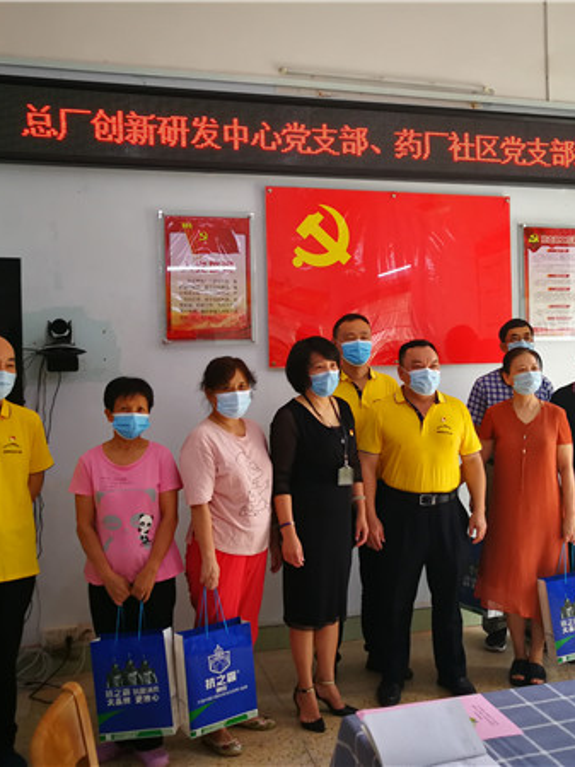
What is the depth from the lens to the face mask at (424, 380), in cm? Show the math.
Opposite edges: (409, 381), (440, 381)
Actual size parallel to the image plane ≈ 14.0 cm
Size in pixels = 440 - 409 = 31 px
Focal length ≈ 800 px
Distance from the camera = focal length · actual size / size in pixels = 800 · 14.0 / 31 = 361.3 cm
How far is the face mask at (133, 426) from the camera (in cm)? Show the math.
Opposite edges: (111, 424), (149, 424)
Actual size parallel to the image plane ≈ 14.3 cm
Size in pixels = 149 - 111 = 38 px
Distance from the camera = focal length · actual size / size in pixels = 800 · 14.3 / 38 = 301.1 cm
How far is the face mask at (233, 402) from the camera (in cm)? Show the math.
Opposite edges: (215, 404), (250, 404)
Actual size parallel to the image plane ≈ 13.8 cm
Size in pixels = 250 - 215 = 35 px
Distance from the camera = focal length · actual size / size in pixels = 800 · 13.8 / 35 = 315.4 cm
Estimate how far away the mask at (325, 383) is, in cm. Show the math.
Opposite edges: (310, 378), (339, 378)
Actual size parallel to the image plane ≈ 12.4 cm
Size in pixels = 339 - 310 = 29 px
Distance from the camera = focal length · actual size / size in pixels = 800 · 12.4 / 29 = 342.1 cm
